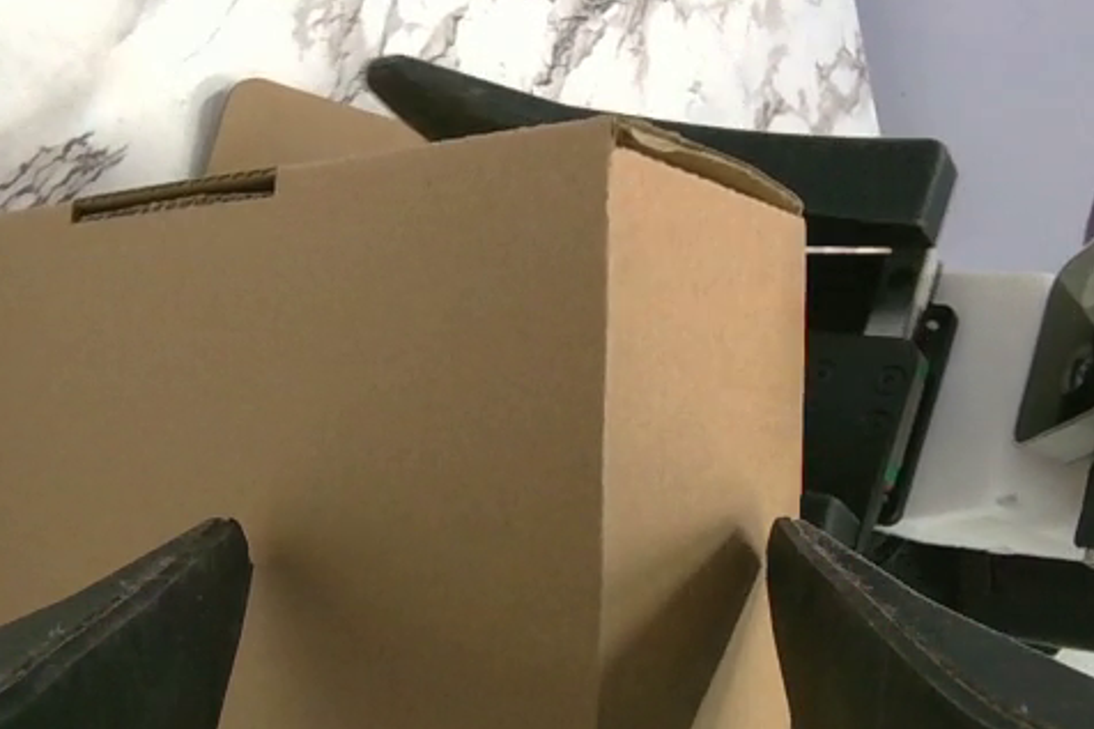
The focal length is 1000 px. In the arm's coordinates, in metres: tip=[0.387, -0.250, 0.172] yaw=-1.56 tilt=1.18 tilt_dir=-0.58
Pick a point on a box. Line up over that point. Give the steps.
Box: at (410, 350)
Spot straight below the gripper: (503, 540)
Error right in the picture ~ -0.020 m
Error up in the picture ~ 0.027 m
Picture right, in the arm's axes = (cos(yaw), sin(yaw)) = (cos(-1.56), sin(-1.56)) = (0.011, -1.000)
Picture up, in the arm's axes = (-sin(yaw), cos(yaw)) = (1.000, 0.011)
Move = error right * picture right + error up * picture up = -0.020 * (0.011, -1.000) + 0.027 * (1.000, 0.011) = (0.027, 0.020) m
New position = tip + move = (0.387, -0.250) + (0.027, 0.020) = (0.414, -0.230) m
Length of the move = sqrt(0.027**2 + 0.020**2) = 0.034 m
Lined up before the move (within 0.02 m)? 0.034 >= 0.02, so no
